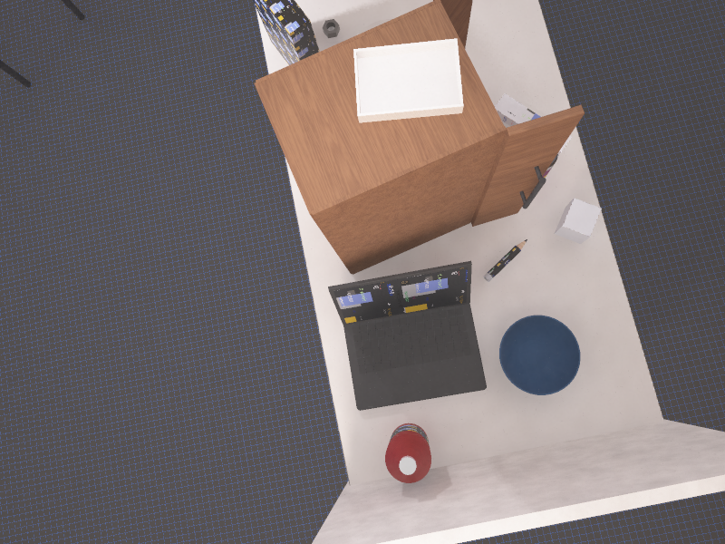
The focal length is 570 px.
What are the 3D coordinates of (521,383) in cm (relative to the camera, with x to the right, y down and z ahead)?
(35.6, 24.8, 127.6)

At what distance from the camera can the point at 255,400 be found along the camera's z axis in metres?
2.19

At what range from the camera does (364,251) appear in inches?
47.43

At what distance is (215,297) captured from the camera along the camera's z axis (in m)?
2.27

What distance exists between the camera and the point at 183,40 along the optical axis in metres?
2.47

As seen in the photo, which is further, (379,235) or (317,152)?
(379,235)

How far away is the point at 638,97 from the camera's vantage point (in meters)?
2.25

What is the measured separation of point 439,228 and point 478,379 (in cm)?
35.5

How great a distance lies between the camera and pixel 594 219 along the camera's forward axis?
1.28m

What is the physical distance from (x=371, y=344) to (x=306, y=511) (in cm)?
106.9

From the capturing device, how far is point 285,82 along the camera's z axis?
0.88 m

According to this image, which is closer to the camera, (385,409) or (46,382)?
(385,409)

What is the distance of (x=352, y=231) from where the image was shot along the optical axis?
1016 mm

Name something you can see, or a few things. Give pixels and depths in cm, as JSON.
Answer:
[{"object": "box", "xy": [577, 220], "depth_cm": 128.0}, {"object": "nut", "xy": [330, 24], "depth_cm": 149.0}, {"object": "laptop", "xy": [410, 335], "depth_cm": 133.5}]

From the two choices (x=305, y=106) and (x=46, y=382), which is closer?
(x=305, y=106)

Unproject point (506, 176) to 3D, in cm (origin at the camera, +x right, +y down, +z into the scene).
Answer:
(26.0, -17.3, 103.4)

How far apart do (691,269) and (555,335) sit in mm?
1146

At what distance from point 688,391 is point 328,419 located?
131.0 centimetres
